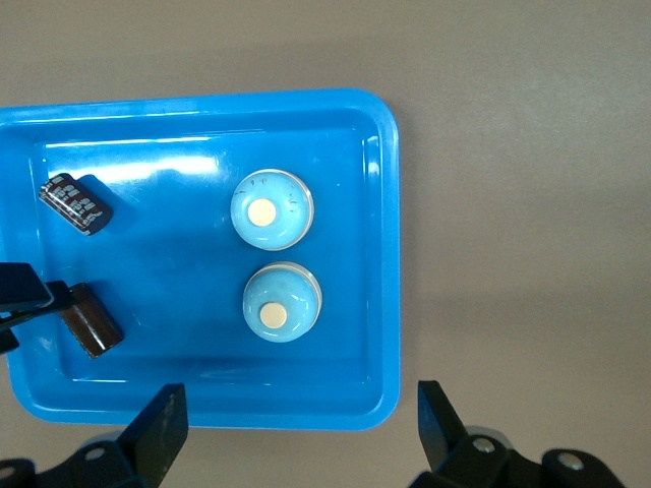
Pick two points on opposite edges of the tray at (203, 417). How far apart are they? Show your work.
Actual size ≈ 26.0 cm
Opposite edges: (200, 98), (200, 426)
Size in pixels = 426 − 98 = 328 px
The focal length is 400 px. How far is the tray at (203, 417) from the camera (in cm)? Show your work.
Distance = focal length × actual size ÷ size in pixels = 400 × 26.0 ÷ 328 = 31.7 cm
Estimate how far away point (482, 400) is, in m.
0.332
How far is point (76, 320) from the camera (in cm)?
32.0
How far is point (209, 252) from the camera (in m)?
0.331
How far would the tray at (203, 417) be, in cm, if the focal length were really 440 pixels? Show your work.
Distance = focal length × actual size ÷ size in pixels = 440 × 26.0 ÷ 328 = 34.9 cm
